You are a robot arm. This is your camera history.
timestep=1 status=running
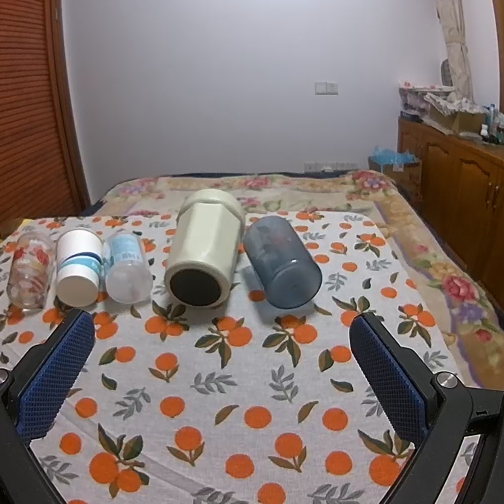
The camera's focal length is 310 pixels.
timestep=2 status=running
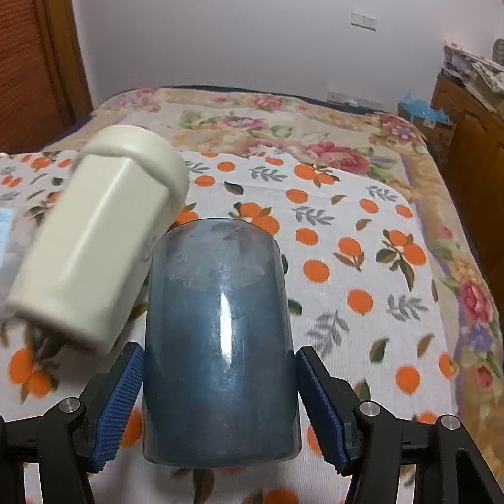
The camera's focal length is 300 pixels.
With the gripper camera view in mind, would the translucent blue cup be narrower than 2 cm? no
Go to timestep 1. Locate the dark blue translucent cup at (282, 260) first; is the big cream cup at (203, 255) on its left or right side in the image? left
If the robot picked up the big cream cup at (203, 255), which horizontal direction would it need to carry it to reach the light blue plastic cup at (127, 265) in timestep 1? left
